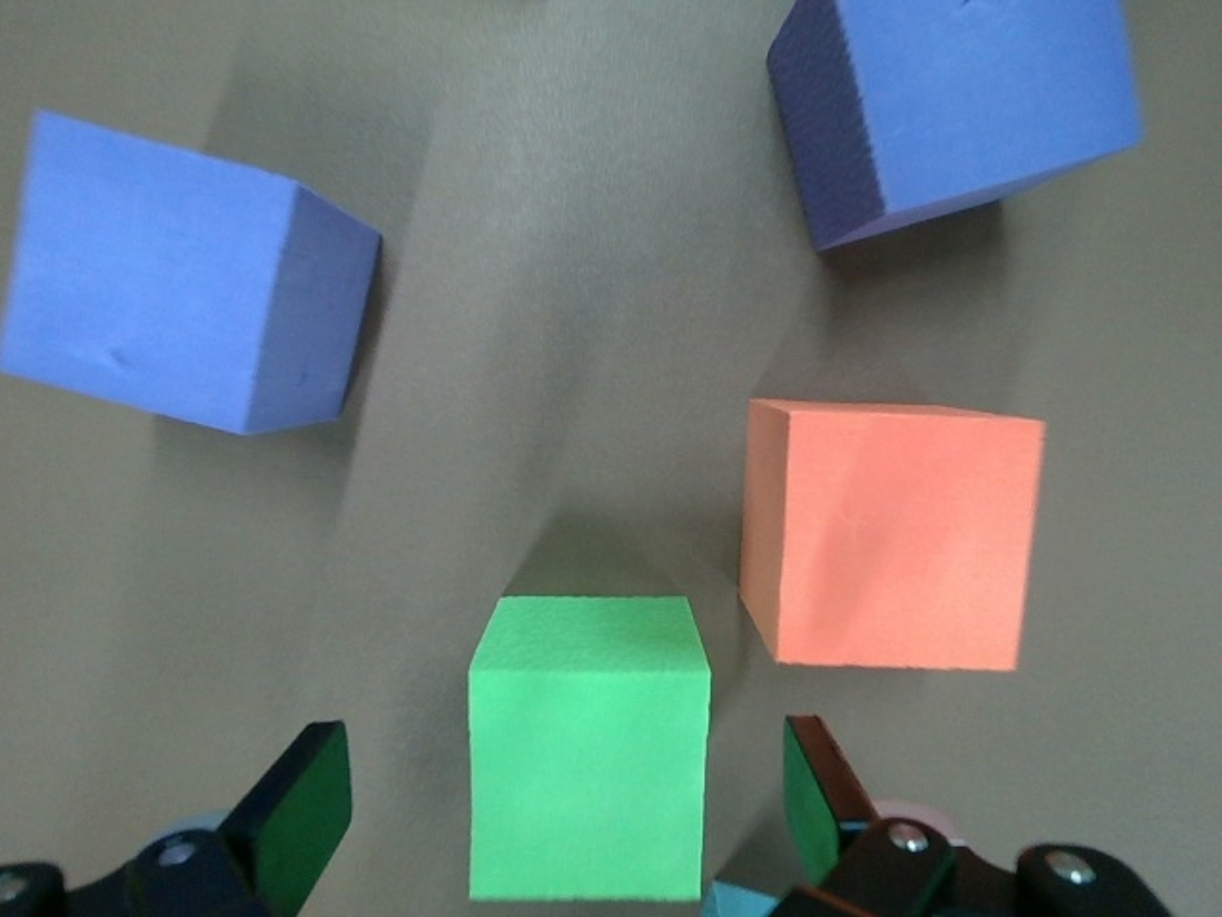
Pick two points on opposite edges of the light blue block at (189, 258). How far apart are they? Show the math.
Real size ≈ 6.0 cm
Edge pixels: (149, 409), (216, 159)
Size in pixels = sqrt((216 - 149)^2 + (409 - 159)^2) = 259 px
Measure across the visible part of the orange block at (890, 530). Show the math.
Real size ≈ 6.4 cm
Edge pixels: (884, 666), (897, 406)
Size in pixels = sqrt((897 - 884)^2 + (666 - 406)^2) = 260 px
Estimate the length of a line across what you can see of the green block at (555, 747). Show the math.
Real size ≈ 5.8 cm
Edge pixels: (472, 747), (705, 747)
Size in pixels = 705 - 472 = 233 px
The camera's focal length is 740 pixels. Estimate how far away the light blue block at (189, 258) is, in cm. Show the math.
Distance from the camera = focal length * real size / size in pixels = 740 * 6.0 / 259 = 17.1 cm
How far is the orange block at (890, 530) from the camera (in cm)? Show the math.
Distance from the camera = focal length * real size / size in pixels = 740 * 6.4 / 260 = 18.2 cm
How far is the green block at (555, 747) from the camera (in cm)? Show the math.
Distance from the camera = focal length * real size / size in pixels = 740 * 5.8 / 233 = 18.4 cm
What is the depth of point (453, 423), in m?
0.232
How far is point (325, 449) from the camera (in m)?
0.233
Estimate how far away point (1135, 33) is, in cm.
21.7
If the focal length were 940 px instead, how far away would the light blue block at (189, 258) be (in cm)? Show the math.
Distance from the camera = focal length * real size / size in pixels = 940 * 6.0 / 259 = 21.8 cm
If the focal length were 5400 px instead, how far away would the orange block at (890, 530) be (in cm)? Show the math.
Distance from the camera = focal length * real size / size in pixels = 5400 * 6.4 / 260 = 132.9 cm
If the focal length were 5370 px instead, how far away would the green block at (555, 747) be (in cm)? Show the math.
Distance from the camera = focal length * real size / size in pixels = 5370 * 5.8 / 233 = 133.7 cm
